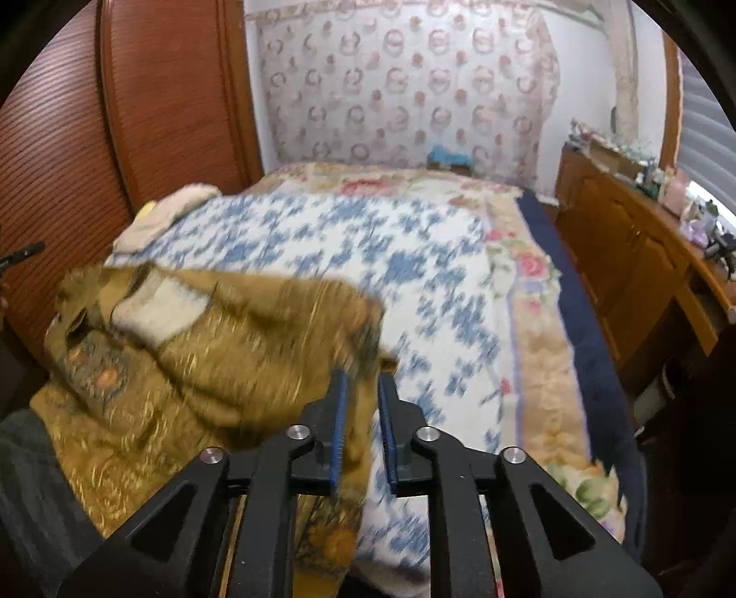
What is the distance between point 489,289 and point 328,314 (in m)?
0.18

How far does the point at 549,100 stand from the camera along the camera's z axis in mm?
1284

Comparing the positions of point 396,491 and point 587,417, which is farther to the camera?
point 587,417

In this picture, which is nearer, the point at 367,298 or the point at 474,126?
the point at 367,298

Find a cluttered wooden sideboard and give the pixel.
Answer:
[644,258]

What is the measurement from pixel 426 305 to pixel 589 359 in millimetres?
531

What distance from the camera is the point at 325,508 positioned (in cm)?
14.2

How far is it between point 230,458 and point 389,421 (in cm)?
5.1

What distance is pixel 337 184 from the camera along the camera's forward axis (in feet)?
4.36

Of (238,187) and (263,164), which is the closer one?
(238,187)

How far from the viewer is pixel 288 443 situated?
2.87 inches

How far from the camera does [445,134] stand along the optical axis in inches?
69.68

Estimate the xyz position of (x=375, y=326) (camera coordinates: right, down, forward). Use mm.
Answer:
(10, 15, 199)

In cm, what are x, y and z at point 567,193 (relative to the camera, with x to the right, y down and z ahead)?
(150.8, -81.8, 154.6)

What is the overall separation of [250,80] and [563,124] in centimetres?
253.1

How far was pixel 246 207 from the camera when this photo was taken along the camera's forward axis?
0.48 m

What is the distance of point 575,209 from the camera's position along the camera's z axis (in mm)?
1429

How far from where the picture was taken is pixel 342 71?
62.71 inches
